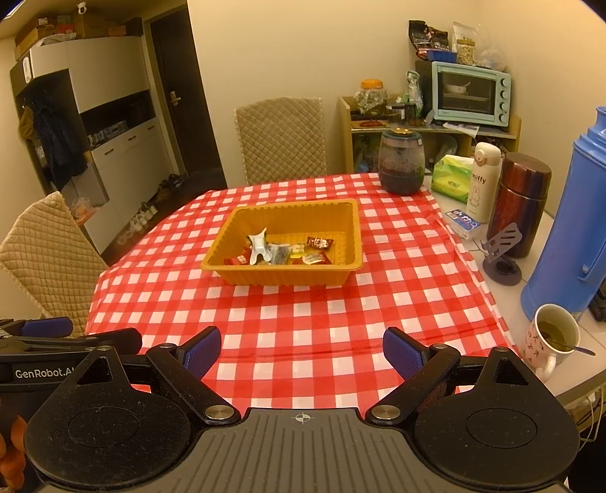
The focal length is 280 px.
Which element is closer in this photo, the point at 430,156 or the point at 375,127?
the point at 375,127

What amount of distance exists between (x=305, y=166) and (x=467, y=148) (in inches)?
32.14

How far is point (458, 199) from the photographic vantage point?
0.66 m

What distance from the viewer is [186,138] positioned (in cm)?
298.9

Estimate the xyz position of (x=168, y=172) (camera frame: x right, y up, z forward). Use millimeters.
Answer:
(-1611, 1070, 3007)

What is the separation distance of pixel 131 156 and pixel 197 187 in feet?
2.86

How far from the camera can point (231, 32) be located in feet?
3.64

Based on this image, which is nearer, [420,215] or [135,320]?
[135,320]

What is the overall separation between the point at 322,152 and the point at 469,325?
1.16 meters

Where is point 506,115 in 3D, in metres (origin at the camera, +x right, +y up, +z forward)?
(1.025, 0.733, 1.006)

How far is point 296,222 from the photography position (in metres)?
0.60

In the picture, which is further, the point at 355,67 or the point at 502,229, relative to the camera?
the point at 355,67

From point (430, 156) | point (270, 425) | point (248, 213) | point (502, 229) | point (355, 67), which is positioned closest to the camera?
point (270, 425)

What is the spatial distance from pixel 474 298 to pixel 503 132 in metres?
1.21

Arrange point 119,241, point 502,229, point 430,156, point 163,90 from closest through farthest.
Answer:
point 502,229 < point 430,156 < point 119,241 < point 163,90

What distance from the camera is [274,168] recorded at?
4.519 feet

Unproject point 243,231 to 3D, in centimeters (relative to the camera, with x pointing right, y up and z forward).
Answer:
(-13.1, 6.7, 61.3)

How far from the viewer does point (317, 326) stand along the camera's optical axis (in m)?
0.42

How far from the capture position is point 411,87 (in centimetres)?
114.8

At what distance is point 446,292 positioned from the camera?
0.43 meters

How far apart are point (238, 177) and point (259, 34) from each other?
2.897ft

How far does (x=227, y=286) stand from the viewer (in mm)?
517

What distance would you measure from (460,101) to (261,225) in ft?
3.84
